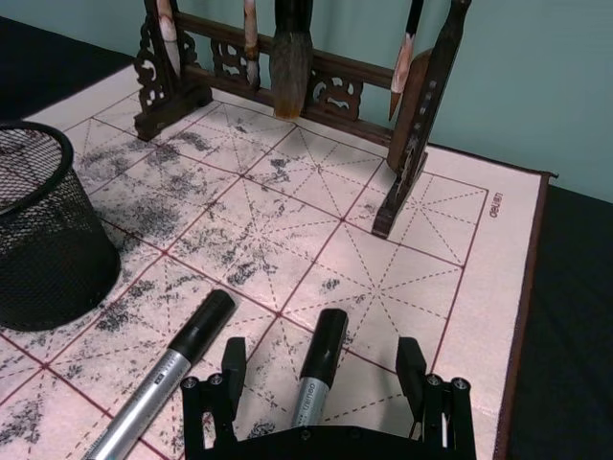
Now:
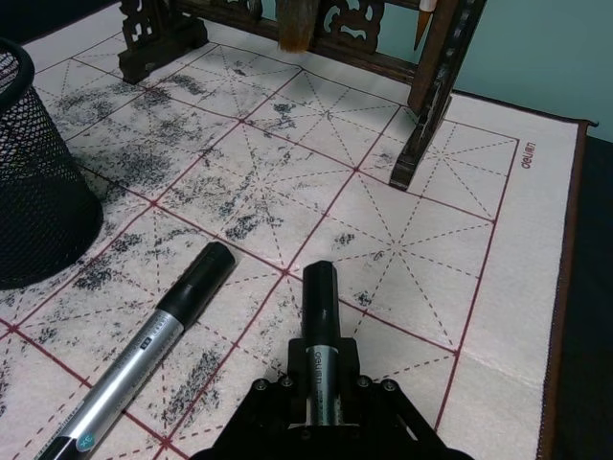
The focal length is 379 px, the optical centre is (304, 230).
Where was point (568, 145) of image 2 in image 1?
[531, 194]
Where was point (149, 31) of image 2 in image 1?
[162, 95]
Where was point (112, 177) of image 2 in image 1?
[128, 229]
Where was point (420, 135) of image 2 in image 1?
[397, 192]
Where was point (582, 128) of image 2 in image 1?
[545, 179]
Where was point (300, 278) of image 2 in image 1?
[292, 320]
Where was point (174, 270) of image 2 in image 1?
[182, 313]
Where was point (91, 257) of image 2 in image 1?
[111, 301]
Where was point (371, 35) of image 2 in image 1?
[353, 106]
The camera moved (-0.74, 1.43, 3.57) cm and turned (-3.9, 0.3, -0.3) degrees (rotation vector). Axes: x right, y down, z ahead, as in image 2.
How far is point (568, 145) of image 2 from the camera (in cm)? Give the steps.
Same point in image 1: (531, 194)
Lens distortion: small
With the camera's turn undone = (531, 194) rotated by (3.9, -0.3, 0.3) degrees = (531, 169)
Disparity in x = 531 − 568 = -37 px
Pixels from centre = 531 − 304 = 227 px
Depth = (focal length × move right − pixels from centre × move ahead) / disparity = (379 × (-0.74) − 227 × 3.57) / (-37) = (-280.46 − 810.39) / (-37) = -1090.85 / (-37) = 29.5 cm
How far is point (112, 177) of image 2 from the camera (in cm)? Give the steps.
Same point in image 1: (128, 229)
Lens distortion: small
With the camera's turn undone = (128, 229) rotated by (3.9, -0.3, 0.3) degrees = (125, 202)
Disparity in y = 202 − 177 = 25 px
Pixels from centre = 202 − 230 = -28 px
Depth = (focal length × move down − pixels from centre × move ahead) / disparity = (379 × 1.43 − (-28) × 3.57) / 25 = (541.97 − (-99.96)) / 25 = 641.93 / 25 = 25.7 cm
